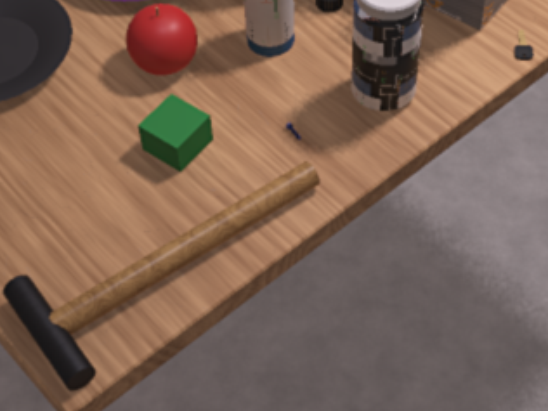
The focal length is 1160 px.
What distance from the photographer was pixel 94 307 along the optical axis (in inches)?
37.74

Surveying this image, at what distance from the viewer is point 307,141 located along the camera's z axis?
1085mm

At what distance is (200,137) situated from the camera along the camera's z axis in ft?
3.50

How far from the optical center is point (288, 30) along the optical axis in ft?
3.72

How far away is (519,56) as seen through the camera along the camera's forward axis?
44.70 inches

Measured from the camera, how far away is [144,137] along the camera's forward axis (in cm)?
106.5

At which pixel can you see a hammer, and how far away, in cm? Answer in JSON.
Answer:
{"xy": [141, 276], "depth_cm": 97.3}

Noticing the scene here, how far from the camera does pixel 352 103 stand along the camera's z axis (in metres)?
1.11

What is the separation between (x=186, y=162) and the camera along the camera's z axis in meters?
1.07

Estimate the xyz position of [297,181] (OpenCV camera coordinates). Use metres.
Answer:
(0.021, -0.022, 1.027)
